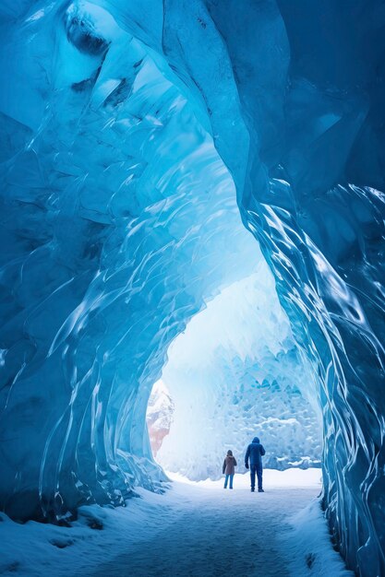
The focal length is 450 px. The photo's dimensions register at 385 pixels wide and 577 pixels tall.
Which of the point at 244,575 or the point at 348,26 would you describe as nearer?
the point at 348,26

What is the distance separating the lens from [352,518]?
3701 mm

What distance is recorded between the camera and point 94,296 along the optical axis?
700 centimetres

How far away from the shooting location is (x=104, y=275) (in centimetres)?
701

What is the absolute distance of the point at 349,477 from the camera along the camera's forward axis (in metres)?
3.89

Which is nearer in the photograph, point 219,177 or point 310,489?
point 219,177

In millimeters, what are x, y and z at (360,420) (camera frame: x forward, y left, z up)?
(3453, -1288, -1015)

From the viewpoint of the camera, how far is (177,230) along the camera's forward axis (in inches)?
335

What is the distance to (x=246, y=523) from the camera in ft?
20.5

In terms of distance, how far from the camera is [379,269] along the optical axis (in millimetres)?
2553

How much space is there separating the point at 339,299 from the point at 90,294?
4.30 metres

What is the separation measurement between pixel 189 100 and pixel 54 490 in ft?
17.8

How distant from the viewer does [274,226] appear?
198 inches

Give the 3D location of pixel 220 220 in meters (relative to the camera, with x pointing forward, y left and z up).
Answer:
(9.56, -0.59, 1.44)

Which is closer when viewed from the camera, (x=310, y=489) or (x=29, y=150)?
(x=29, y=150)

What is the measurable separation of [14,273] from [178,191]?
3393 millimetres

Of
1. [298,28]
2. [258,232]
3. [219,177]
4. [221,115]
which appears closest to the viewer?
[298,28]

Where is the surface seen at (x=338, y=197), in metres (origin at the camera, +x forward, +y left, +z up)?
(2.91, -0.94, 0.59)

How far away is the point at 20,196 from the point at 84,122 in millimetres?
1225

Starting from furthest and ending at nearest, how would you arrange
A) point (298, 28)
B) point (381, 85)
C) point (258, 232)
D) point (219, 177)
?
point (219, 177), point (258, 232), point (298, 28), point (381, 85)

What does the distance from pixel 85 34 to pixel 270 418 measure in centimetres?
1477

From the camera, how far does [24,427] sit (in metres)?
5.64

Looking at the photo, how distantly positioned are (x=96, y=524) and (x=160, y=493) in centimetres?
453
